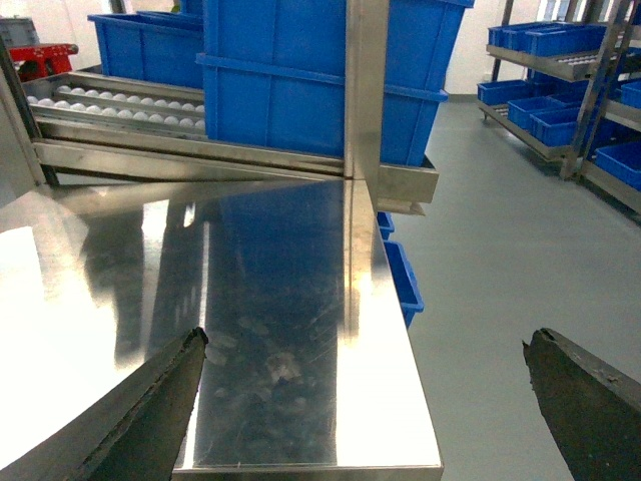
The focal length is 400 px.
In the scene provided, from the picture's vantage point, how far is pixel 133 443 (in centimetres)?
7.4

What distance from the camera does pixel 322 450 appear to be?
0.295 metres

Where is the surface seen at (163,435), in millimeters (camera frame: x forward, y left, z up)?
(84, 34, -39)

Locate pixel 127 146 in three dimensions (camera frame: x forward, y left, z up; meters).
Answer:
(0.785, 0.391, 0.202)

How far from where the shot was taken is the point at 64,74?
3.619 feet

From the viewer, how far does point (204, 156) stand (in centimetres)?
79.1

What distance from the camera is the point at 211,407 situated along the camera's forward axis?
1.072 ft

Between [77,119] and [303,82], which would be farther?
[77,119]

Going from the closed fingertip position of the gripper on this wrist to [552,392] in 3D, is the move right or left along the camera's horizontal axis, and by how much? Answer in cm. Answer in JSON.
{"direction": "right", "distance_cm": 4.1}

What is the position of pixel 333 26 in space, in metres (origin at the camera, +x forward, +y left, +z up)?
(0.718, -0.011, 0.401)

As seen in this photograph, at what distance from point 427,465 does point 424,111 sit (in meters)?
0.666

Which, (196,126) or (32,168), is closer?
(32,168)

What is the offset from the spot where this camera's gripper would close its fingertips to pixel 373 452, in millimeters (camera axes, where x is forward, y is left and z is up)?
(193, -25, -126)

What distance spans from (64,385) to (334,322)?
0.817ft

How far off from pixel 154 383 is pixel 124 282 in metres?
0.452

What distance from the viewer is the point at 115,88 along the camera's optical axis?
1.135 m

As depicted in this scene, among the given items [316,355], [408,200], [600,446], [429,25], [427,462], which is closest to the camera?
[600,446]

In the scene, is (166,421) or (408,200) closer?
(166,421)

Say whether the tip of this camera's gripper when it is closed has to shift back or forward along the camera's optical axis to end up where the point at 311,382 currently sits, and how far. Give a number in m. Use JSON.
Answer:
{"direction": "forward", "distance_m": 0.249}

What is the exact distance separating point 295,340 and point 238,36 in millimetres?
600

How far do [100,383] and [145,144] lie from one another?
1.837 ft

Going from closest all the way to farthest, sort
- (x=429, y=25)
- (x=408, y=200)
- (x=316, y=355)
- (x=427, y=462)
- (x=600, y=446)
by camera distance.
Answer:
1. (x=600, y=446)
2. (x=427, y=462)
3. (x=316, y=355)
4. (x=429, y=25)
5. (x=408, y=200)

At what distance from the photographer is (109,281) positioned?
48.3cm

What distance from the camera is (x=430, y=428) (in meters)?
0.309

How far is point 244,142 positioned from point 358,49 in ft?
1.007

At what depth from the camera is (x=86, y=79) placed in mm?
1129

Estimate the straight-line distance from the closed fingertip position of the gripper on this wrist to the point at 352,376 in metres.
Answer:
0.271
